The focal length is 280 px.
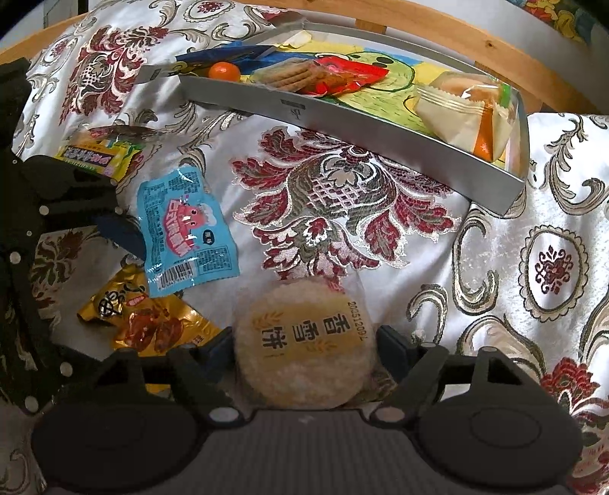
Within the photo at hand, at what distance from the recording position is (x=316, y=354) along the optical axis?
122 millimetres

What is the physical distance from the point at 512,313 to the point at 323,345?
0.127 m

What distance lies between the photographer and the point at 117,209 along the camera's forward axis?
169 mm

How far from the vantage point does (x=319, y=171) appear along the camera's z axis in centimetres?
19.2

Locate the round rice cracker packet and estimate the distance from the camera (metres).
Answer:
(302, 352), 0.122 metres

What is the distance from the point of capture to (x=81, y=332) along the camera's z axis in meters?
0.129

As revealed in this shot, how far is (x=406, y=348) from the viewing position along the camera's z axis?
0.331 ft

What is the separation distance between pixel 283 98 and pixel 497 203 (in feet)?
0.591

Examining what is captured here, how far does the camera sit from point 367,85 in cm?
25.6

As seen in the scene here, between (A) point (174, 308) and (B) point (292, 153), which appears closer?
(A) point (174, 308)

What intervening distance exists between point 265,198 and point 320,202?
4.0 cm

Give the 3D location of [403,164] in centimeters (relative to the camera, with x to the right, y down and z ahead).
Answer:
(7.0, -7.3, 18.9)

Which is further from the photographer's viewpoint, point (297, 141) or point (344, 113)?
point (297, 141)

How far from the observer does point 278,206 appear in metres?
0.192

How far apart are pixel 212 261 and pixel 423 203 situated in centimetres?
14.5

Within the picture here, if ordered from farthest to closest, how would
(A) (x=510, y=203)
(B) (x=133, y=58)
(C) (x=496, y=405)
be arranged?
(B) (x=133, y=58)
(A) (x=510, y=203)
(C) (x=496, y=405)

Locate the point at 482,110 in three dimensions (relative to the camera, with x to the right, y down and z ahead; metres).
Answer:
(0.103, -0.090, 0.125)

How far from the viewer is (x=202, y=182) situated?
0.639 ft
